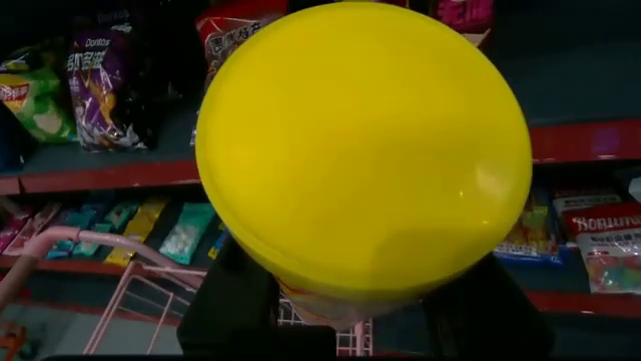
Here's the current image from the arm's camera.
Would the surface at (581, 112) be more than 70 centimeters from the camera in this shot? No.
